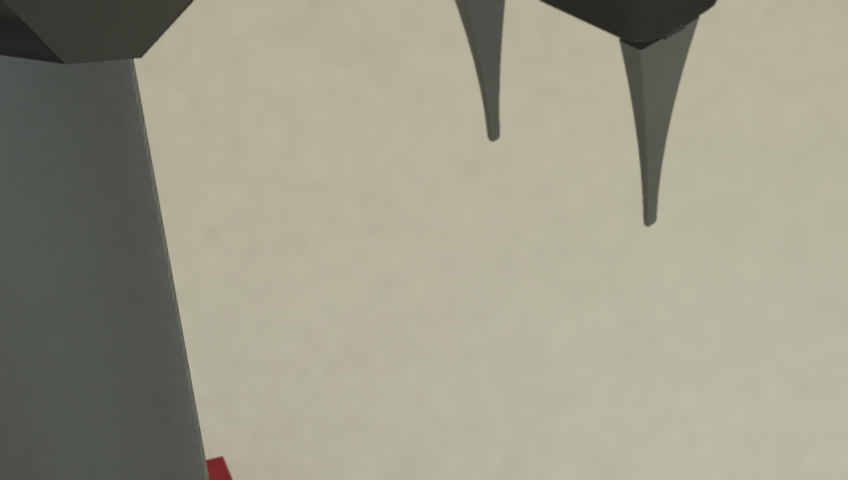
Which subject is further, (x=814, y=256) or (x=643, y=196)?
(x=814, y=256)

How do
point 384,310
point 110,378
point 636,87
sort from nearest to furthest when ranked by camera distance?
1. point 110,378
2. point 636,87
3. point 384,310

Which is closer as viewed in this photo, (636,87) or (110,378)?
(110,378)

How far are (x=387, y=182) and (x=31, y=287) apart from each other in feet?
2.52

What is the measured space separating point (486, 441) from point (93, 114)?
59.2 cm

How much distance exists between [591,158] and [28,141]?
81.0cm

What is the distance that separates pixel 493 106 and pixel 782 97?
34.4cm

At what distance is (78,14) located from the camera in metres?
0.22

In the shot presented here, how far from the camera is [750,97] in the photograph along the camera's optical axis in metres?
1.10

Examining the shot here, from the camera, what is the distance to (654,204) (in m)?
0.76

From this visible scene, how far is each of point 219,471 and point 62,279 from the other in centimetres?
52.6

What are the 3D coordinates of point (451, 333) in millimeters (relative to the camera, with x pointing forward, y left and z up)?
(904, -14, -48)

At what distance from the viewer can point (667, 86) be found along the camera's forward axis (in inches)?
28.25

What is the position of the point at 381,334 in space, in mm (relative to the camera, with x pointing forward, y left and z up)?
(905, 22, -48)

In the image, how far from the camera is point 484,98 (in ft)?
2.65

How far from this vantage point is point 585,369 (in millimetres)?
877

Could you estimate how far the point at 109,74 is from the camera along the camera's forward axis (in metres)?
0.26

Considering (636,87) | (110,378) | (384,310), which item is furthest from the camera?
(384,310)

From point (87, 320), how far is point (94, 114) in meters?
0.03

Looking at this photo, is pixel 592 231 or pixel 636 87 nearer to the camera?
pixel 636 87

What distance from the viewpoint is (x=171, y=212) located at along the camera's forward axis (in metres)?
1.00

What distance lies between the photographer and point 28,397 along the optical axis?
0.27 metres

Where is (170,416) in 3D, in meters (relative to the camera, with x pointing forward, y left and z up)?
(0.303, 0.043, -0.030)
